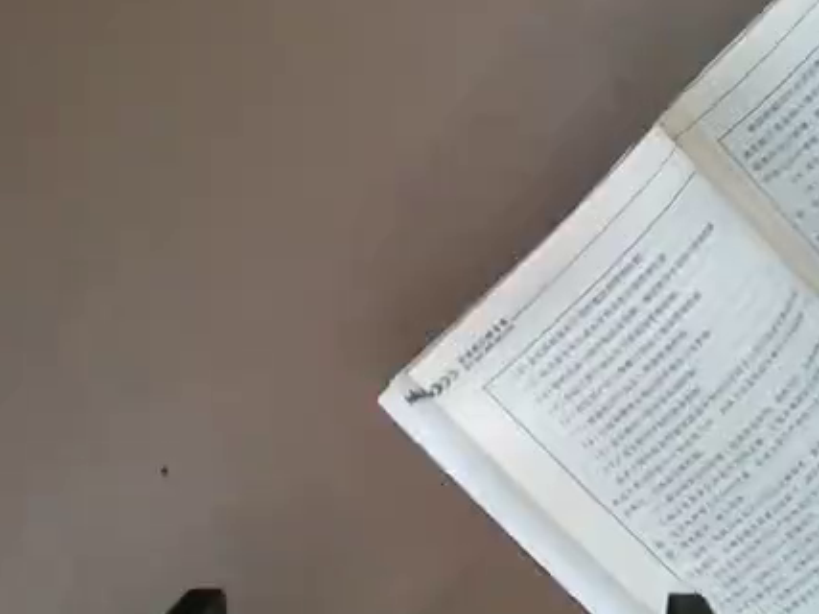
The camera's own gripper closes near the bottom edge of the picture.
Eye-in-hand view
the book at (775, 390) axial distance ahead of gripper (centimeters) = 14.1
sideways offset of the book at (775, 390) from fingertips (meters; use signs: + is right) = +0.118
